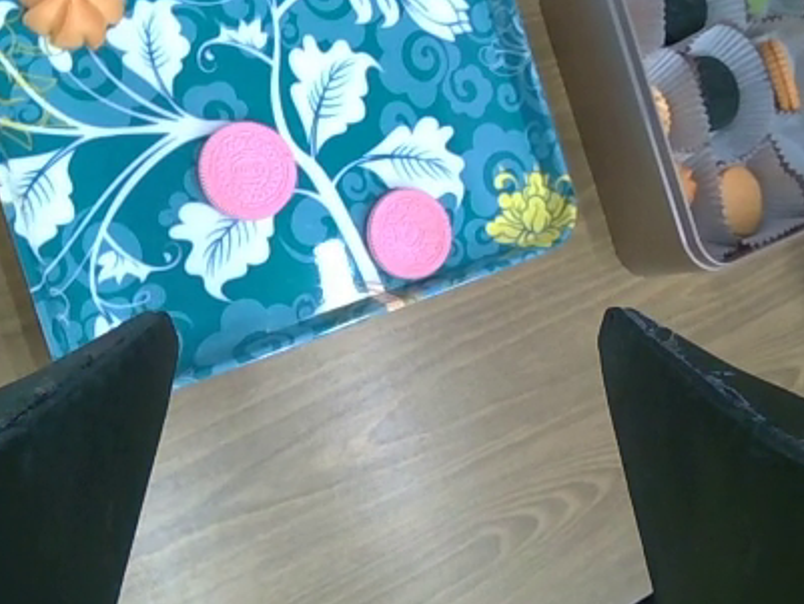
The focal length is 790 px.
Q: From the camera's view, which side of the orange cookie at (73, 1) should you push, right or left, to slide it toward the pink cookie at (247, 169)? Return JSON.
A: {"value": "left"}
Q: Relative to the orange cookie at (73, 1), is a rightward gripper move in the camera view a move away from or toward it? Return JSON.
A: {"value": "away from"}
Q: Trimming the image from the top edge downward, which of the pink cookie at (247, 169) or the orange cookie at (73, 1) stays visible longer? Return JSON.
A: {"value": "the pink cookie"}
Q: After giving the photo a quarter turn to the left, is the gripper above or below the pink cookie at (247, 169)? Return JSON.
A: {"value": "above"}
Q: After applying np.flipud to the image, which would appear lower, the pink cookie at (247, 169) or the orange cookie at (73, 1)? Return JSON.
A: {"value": "the orange cookie"}
